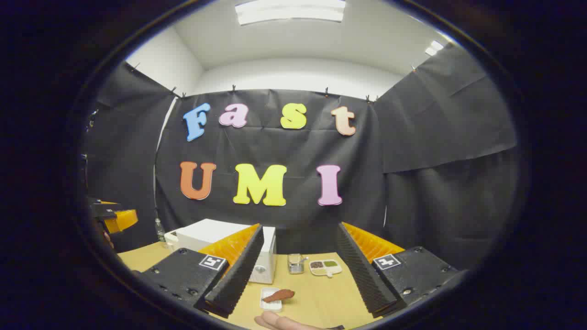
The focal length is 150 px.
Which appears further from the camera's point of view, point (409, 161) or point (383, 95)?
point (383, 95)

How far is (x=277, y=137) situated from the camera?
1.02 m

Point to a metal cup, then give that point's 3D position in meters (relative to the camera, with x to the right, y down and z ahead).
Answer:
[296, 264], at (-0.001, 0.548, 0.584)

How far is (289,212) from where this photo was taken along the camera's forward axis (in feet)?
3.01

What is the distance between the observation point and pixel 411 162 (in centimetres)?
69.5

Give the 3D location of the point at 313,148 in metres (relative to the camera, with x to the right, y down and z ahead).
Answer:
(0.121, -0.152, 1.013)

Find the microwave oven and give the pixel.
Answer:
(206,233)

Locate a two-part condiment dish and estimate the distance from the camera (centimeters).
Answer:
[325,266], 59.2 centimeters

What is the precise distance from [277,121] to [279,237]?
935 mm

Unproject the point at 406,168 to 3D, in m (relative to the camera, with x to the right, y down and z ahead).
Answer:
(0.698, 0.007, 0.738)

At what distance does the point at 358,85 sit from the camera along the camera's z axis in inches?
52.29

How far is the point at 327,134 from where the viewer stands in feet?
3.39

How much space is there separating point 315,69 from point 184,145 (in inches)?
66.35

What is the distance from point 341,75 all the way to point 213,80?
1635mm

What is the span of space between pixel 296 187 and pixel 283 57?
2.01m

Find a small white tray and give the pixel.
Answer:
(264, 305)

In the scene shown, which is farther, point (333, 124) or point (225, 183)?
point (333, 124)

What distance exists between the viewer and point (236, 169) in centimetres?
94.2

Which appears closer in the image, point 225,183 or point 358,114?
point 225,183

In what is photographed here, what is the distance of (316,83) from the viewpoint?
1.32 meters

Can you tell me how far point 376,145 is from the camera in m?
1.01
